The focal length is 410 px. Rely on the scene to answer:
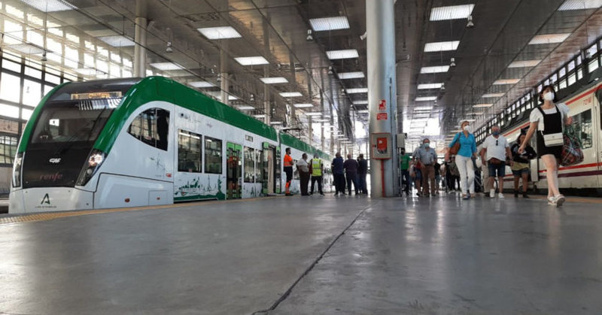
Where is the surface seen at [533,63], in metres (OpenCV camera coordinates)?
(11.41, -4.61, 19.84)

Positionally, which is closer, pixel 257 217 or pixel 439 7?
pixel 257 217

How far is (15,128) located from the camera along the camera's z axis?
18.5 meters

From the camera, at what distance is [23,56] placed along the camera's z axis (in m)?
18.0

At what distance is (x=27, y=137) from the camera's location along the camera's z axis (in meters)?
7.48

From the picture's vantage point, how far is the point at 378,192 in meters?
10.3

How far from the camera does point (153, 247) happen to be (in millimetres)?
2428

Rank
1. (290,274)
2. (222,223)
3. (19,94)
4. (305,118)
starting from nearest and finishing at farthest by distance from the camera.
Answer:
(290,274) → (222,223) → (19,94) → (305,118)

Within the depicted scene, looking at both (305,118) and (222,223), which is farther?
(305,118)

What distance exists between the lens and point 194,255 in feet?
7.07

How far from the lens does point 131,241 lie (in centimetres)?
268

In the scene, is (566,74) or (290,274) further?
(566,74)

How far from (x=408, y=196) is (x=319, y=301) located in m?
9.87

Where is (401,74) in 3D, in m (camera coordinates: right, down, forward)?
(5.25, -4.36, 21.16)

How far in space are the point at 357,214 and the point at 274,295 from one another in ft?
10.6

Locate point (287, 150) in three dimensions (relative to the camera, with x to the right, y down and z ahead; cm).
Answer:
(-48, -23, 1388)

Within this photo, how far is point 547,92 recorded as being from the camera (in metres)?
5.62

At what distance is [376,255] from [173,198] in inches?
301

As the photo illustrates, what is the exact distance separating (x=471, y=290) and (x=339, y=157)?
13.1 metres

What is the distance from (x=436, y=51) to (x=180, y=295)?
1837cm

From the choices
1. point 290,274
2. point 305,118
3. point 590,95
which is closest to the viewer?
point 290,274

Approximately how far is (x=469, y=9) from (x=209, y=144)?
9928 mm

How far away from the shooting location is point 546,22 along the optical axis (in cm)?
1507
